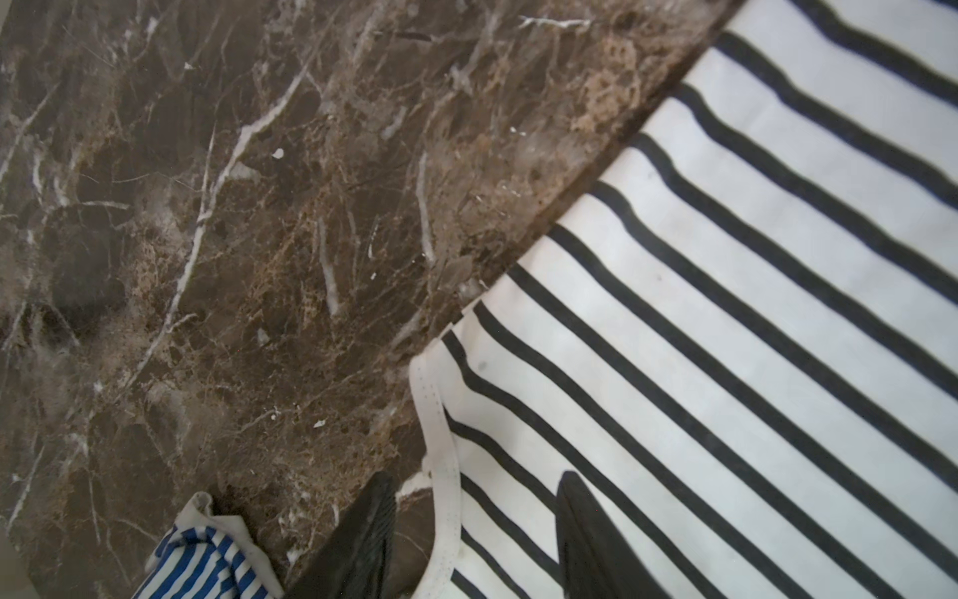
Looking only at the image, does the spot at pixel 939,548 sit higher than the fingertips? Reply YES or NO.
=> NO
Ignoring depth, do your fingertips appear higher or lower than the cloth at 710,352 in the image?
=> lower
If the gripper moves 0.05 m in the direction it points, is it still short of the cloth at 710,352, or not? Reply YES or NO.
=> NO
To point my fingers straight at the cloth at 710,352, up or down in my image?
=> up
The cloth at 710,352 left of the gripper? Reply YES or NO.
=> NO
